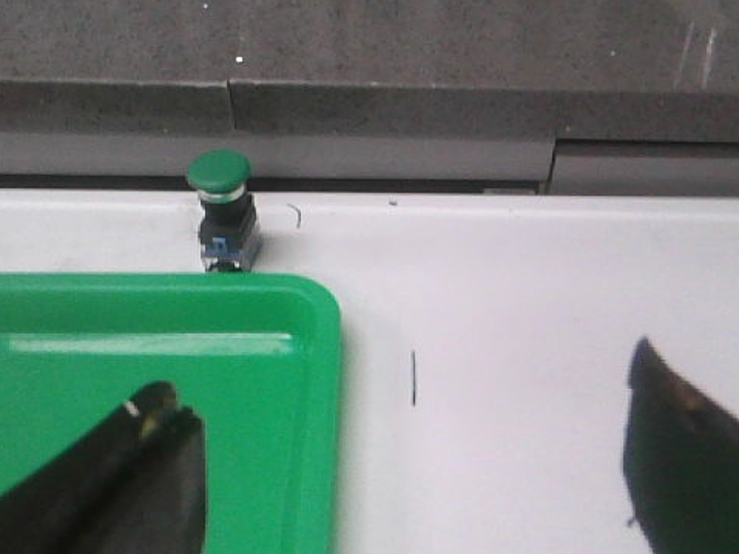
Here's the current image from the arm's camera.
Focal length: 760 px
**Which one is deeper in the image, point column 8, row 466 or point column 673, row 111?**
point column 673, row 111

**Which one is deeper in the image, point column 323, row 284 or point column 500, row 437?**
point column 323, row 284

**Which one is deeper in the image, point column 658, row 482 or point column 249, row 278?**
point column 249, row 278

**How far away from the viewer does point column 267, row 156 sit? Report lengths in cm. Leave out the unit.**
55.7

